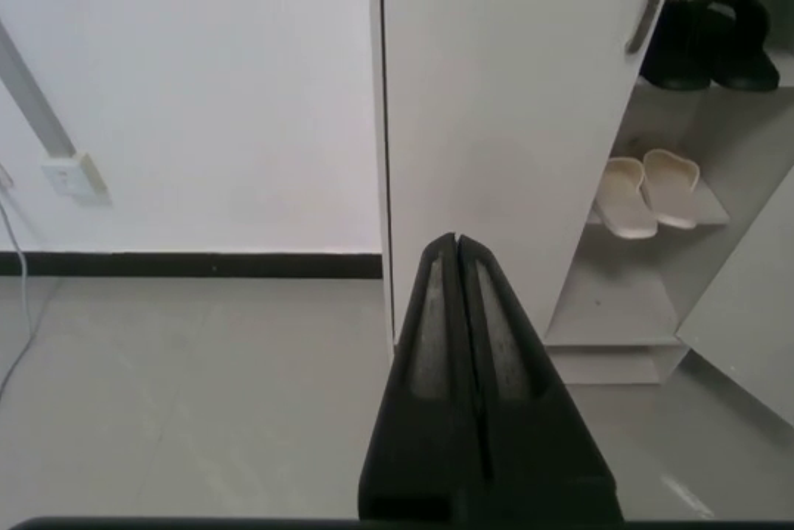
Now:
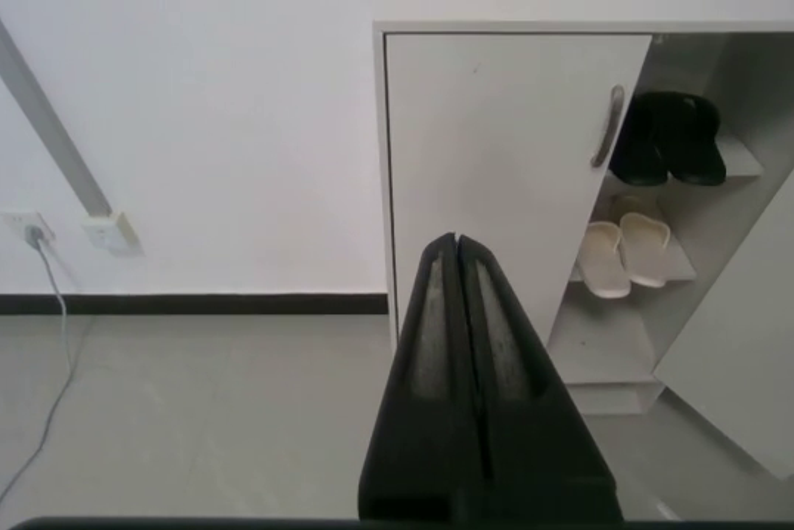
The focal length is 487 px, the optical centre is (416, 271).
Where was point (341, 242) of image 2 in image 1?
[331, 192]
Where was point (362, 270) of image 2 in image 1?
[353, 228]
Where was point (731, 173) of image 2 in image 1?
[783, 82]
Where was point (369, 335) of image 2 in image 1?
[361, 302]
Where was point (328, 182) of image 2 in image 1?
[316, 118]
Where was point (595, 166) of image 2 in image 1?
[630, 53]
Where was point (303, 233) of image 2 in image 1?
[288, 181]
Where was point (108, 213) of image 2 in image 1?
[71, 153]
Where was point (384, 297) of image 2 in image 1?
[378, 258]
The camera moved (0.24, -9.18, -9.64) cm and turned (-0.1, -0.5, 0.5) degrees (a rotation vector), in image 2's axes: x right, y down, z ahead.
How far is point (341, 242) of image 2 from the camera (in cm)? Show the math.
Match in image 1: (331, 192)
Lens distortion: small
Corrected for the turn = (331, 192) rotated by (0.1, 0.5, -0.5) degrees = (335, 192)
Disparity in y = 192 - 242 = -50 px
Pixels from centre = 192 - 271 = -79 px
Depth = (focal length × move down - pixels from centre × move ahead) / disparity = (487 × (-9.18) - (-79) × (-9.64)) / (-50) = (-4470.66 - 761.56) / (-50) = -5232.22 / (-50) = 104.6 cm
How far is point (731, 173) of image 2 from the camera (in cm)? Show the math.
Match in image 1: (783, 82)
Lens distortion: small
Corrected for the turn = (783, 82) rotated by (0.1, 0.5, -0.5) degrees = (788, 77)
Disparity in y = 77 - 173 = -96 px
Pixels from centre = 77 - 271 = -194 px
Depth = (focal length × move down - pixels from centre × move ahead) / disparity = (487 × (-9.18) - (-194) × (-9.64)) / (-96) = (-4470.66 - 1870.16) / (-96) = -6340.82 / (-96) = 66.1 cm
